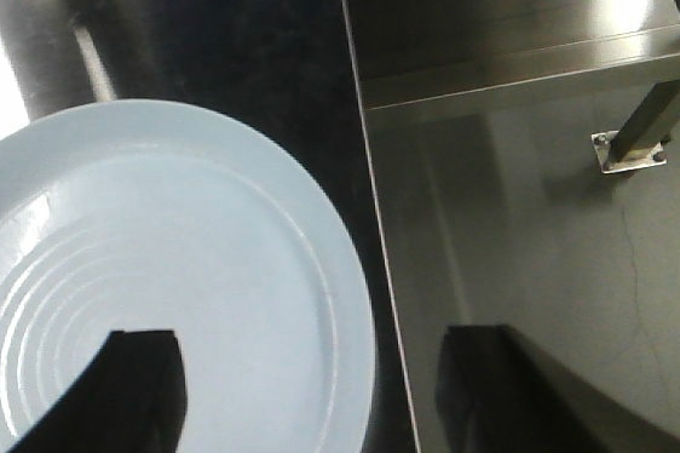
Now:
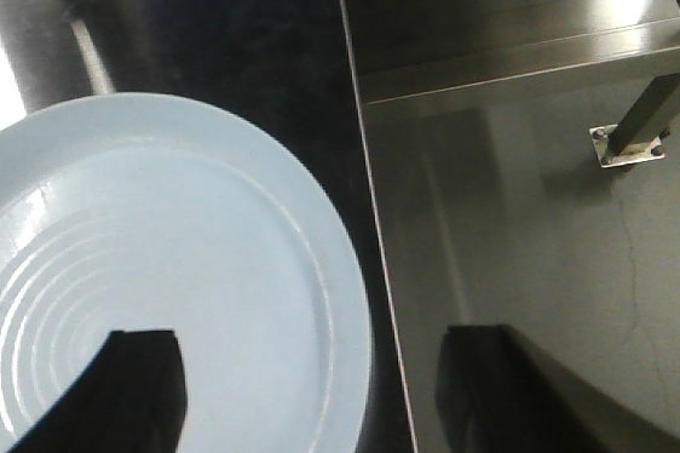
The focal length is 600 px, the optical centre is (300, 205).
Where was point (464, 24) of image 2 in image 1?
[465, 30]
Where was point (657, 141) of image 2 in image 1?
[659, 147]
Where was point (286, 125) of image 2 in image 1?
[289, 131]
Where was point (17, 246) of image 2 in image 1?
[22, 251]
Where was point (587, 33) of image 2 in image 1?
[588, 39]
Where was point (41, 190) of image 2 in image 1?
[46, 196]
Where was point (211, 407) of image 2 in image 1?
[214, 412]
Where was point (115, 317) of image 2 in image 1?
[119, 322]
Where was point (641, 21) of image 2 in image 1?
[642, 27]
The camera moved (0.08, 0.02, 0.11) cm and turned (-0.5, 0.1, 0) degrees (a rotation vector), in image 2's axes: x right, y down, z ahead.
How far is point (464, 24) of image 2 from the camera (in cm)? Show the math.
Same point in image 1: (465, 30)
Lens distortion: small
With the camera's turn undone = (465, 30) rotated by (0.5, -0.1, 0) degrees = (464, 24)
Disparity in x = 464 − 464 = 0 px, too small to triangulate
Estimated depth ≈ 72.4 cm
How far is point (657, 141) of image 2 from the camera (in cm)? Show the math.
Same point in image 1: (659, 147)
Lens distortion: small
With the camera's turn undone = (659, 147) rotated by (0.5, -0.1, 0) degrees = (658, 142)
Disparity in x = 658 − 657 = 1 px, too small to triangulate
Estimated depth ≈ 92.7 cm
